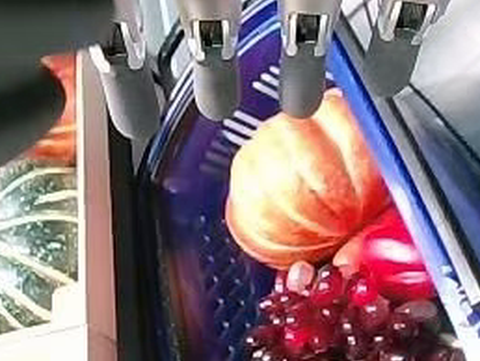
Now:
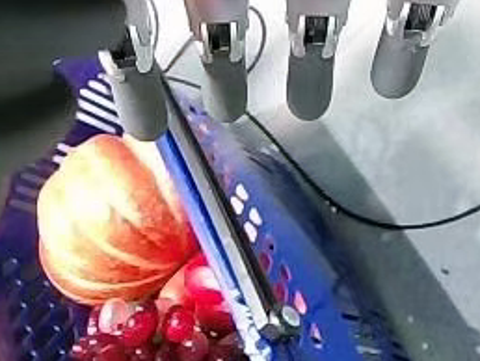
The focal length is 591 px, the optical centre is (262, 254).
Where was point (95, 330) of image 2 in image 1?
[283, 288]
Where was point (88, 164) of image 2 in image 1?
[280, 137]
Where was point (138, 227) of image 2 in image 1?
[322, 198]
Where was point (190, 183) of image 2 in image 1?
[404, 164]
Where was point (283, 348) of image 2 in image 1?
out of view
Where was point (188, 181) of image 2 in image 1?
[402, 162]
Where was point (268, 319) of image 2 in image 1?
out of view
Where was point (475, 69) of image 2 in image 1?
out of view
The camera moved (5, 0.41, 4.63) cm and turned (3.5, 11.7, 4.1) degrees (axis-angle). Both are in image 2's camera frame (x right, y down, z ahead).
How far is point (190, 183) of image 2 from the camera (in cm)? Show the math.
Same point in image 1: (404, 164)
Lens distortion: small
With the camera's turn undone = (404, 164) rotated by (-3.5, -11.7, -4.1) degrees = (275, 197)
Parallax in x = 275 - 190 = 85 px
Pixels from centre = 275 - 262 = 13 px
Depth = (focal length × move right - pixels from centre × move ahead) / parallax = (591 × 5 - 13 × 4.63) / 85 = (2955 - 60.19) / 85 = 2894.81 / 85 = 34.1 cm
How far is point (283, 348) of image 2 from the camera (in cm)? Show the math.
Same point in image 1: out of view, so can't triangulate
Estimated depth ≈ 29.7 cm
